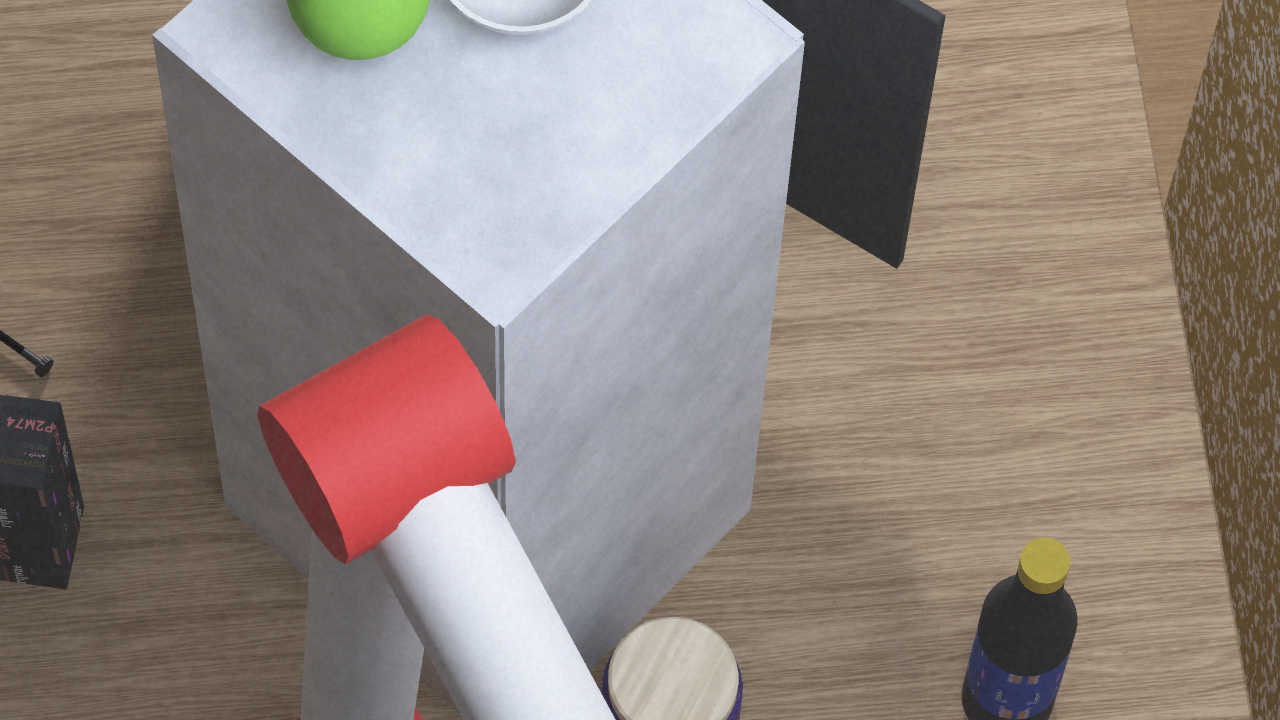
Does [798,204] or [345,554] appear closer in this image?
[345,554]

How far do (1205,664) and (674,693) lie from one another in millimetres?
386

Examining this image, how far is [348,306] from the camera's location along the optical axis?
2.423 metres

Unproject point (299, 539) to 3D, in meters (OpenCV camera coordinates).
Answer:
(-0.219, 0.115, 2.835)

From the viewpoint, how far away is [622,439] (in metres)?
2.574

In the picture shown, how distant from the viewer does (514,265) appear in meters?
2.287

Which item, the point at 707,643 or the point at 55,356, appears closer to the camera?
the point at 707,643

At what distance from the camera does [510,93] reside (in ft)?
7.646

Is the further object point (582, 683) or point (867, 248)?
point (867, 248)

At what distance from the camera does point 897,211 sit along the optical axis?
2.838 meters

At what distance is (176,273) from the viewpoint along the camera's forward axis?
2.981 metres

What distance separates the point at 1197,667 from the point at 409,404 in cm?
95.7

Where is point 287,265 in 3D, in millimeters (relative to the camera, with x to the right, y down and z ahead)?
(-196, -52, 2450)

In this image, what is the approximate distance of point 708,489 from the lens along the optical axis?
2.799 metres

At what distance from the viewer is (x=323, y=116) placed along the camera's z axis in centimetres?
232.2

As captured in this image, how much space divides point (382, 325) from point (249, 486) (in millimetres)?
454

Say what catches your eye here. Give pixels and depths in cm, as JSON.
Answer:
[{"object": "bottle", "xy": [1022, 639], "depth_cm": 271.3}]

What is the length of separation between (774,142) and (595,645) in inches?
20.53
